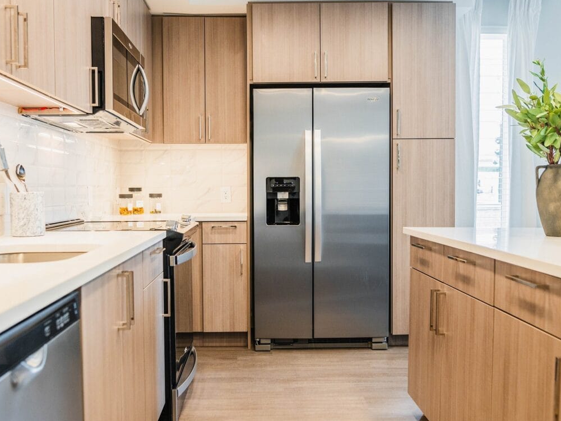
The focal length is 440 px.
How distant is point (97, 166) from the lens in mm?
2985

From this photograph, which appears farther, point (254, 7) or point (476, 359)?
point (254, 7)

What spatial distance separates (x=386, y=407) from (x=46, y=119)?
2229 mm

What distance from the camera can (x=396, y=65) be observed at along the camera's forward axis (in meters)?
3.09

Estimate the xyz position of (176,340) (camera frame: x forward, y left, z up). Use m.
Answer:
(2.11, 0.51, -0.63)

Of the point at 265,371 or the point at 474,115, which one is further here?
the point at 474,115

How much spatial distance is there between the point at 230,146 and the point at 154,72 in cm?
80

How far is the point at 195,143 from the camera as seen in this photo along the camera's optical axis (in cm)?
335

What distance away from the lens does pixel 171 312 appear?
2.05m

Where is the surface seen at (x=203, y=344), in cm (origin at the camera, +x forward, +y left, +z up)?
(315, 56, -97)

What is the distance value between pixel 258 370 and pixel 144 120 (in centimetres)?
182

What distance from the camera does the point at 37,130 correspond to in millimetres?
2123

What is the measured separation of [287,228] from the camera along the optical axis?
3.02m

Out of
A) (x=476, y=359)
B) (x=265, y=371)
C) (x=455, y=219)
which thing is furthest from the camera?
(x=455, y=219)

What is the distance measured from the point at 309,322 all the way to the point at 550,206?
5.89 feet

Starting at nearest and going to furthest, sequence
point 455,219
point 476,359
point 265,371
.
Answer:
point 476,359, point 265,371, point 455,219

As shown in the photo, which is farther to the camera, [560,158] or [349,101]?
[349,101]

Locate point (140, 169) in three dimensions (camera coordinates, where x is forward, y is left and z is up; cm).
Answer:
(352, 114, 34)

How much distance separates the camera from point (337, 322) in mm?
3045

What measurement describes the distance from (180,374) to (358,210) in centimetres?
159

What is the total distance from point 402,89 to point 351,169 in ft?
2.21

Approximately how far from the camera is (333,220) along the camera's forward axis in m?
3.02

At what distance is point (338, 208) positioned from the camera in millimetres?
3019
